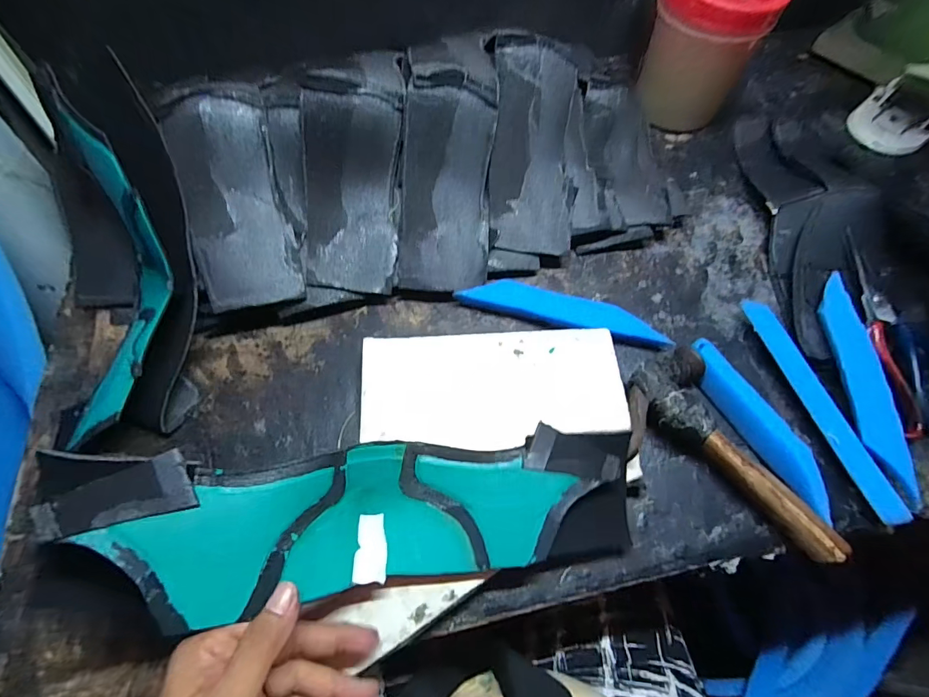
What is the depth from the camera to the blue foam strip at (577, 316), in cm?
41.3
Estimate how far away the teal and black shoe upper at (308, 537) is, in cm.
28.4
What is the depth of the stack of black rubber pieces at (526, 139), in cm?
42.0
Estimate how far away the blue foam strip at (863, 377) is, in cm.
35.9
